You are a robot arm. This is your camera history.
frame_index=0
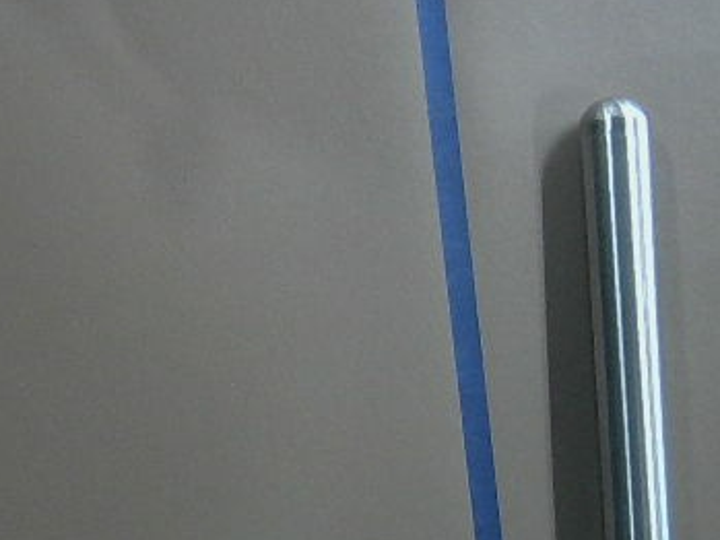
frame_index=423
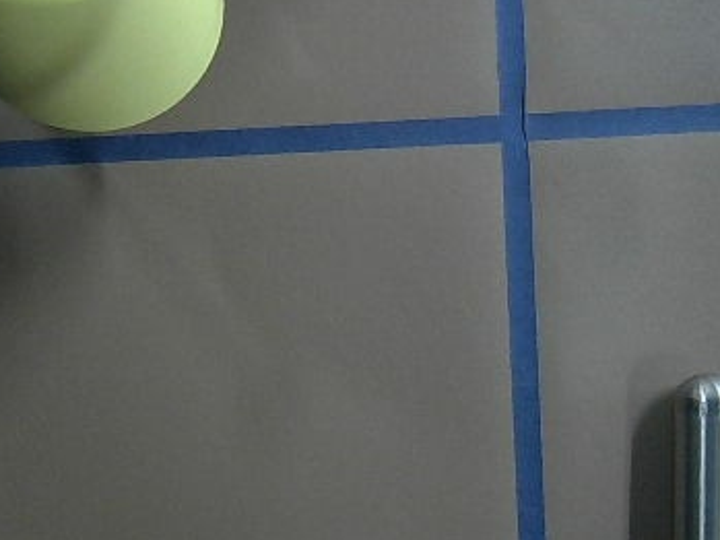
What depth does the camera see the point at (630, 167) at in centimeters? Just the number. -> 34.7
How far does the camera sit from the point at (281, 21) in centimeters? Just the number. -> 35.2
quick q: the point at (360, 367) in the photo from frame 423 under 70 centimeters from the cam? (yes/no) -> yes
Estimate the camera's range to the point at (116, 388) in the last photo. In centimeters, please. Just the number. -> 35.6
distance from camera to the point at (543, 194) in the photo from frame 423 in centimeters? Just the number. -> 34.8
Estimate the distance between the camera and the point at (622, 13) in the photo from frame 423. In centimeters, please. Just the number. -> 34.7
